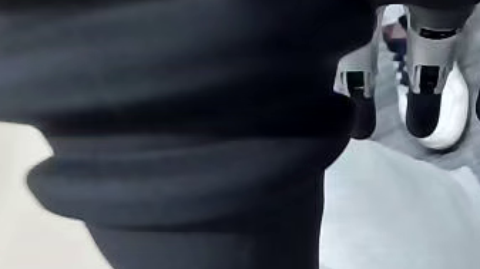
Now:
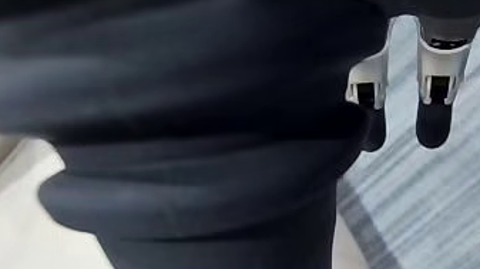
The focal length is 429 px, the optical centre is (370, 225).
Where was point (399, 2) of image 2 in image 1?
on the gripper
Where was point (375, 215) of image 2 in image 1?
hidden
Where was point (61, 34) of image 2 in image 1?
on the gripper
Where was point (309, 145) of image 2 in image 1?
on the gripper
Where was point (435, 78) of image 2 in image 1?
on the gripper
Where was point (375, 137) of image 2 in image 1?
on the gripper
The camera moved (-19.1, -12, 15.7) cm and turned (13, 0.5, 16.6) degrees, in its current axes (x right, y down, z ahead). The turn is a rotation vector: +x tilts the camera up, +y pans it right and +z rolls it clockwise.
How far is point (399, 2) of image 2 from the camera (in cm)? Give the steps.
Match in image 1: it moves with the camera, so can't triangulate
Depth ≈ 6.3 cm
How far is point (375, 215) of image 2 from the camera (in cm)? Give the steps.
Match in image 1: hidden, so can't triangulate
Depth ≈ 74.9 cm
